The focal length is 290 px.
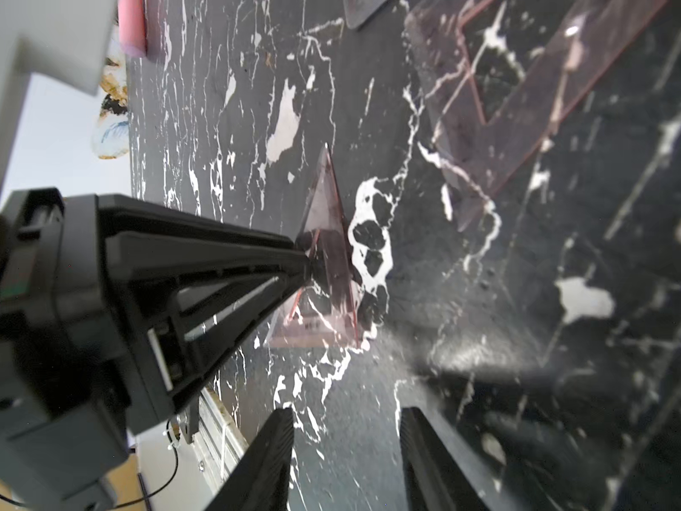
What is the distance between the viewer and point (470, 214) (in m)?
0.09

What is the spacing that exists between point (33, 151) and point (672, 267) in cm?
72.4

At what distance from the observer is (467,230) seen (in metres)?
0.09

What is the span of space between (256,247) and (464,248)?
85 millimetres

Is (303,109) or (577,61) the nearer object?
(577,61)

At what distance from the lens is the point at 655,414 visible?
61 mm

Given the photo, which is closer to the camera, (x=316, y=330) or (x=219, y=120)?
(x=316, y=330)

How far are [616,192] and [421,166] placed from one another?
0.05 m

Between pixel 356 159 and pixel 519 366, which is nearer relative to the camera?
pixel 519 366

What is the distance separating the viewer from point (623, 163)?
63 mm

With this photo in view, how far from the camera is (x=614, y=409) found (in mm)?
66

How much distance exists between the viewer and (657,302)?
6.0cm

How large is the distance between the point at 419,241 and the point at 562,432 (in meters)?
0.06

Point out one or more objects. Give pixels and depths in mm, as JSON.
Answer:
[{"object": "pinched small set square", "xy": [330, 274], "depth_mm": 138}]

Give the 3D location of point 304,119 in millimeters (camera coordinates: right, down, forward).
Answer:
(-18, -63, 145)

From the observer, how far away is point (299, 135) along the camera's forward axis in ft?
0.49

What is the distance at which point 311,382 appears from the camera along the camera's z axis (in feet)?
0.51

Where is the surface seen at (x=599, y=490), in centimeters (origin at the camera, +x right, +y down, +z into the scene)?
(6.5, 5.5, 6.9)
